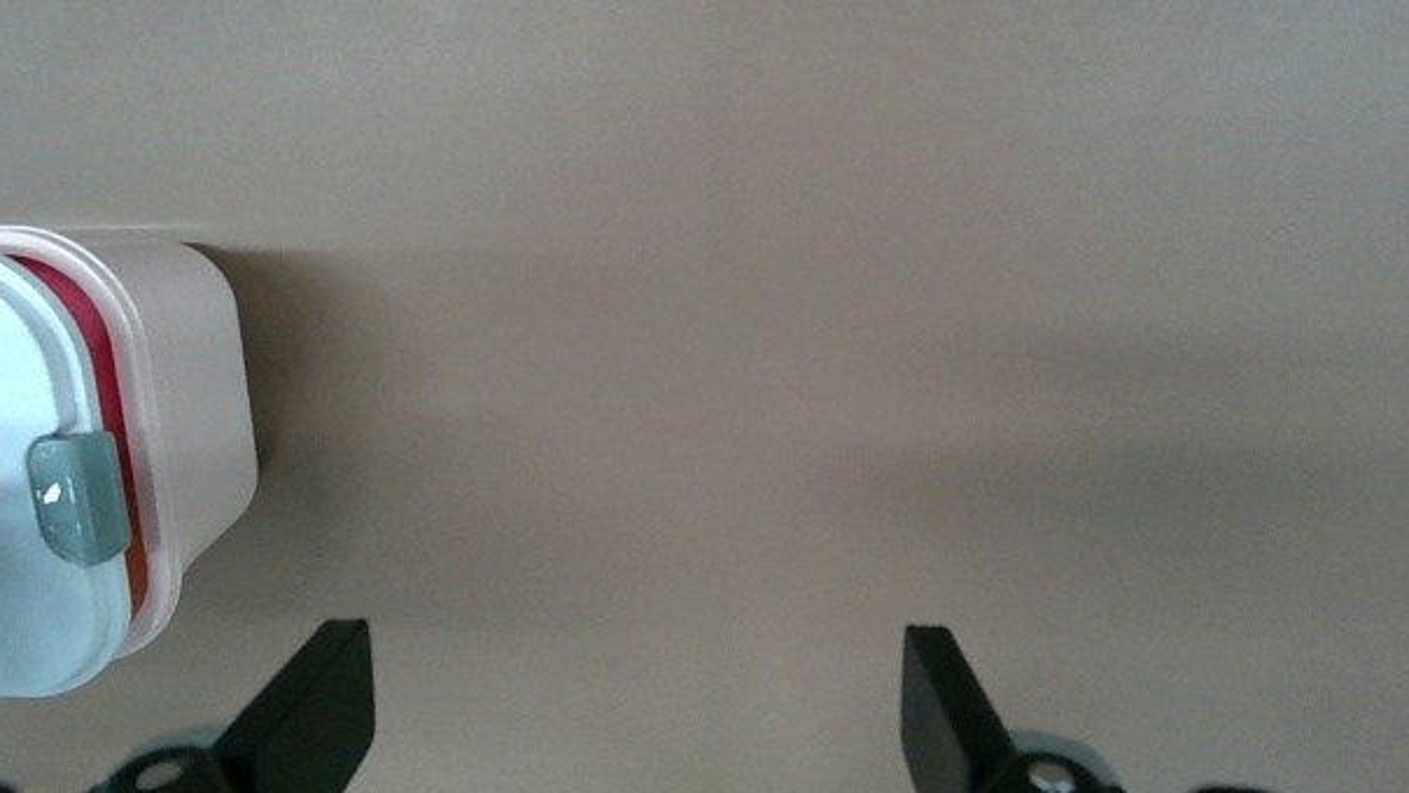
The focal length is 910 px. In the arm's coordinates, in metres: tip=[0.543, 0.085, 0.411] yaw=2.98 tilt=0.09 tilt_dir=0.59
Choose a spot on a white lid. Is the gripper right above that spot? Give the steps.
White lid: at (40, 504)
Where the gripper would land: (726, 301)
Error right in the picture: about -0.328 m
Error up in the picture: about -0.073 m
Picture right, in the arm's axes = (cos(yaw), sin(yaw)) = (cos(2.98), sin(2.98)) = (-0.987, 0.161)
Picture up, in the arm's axes = (-sin(yaw), cos(yaw)) = (-0.161, -0.987)
Move = error right * picture right + error up * picture up = -0.328 * (-0.987, 0.161) + (-0.073) * (-0.161, -0.987) = (0.335, 0.019) m
Target = tip + move = (0.543, 0.085) + (0.335, 0.019) = (0.878, 0.104) m
Length of the move = sqrt(0.335^2 + 0.019^2) = 0.336 m
Lined up (within 0.02 m)? 0.336 >= 0.02, so no
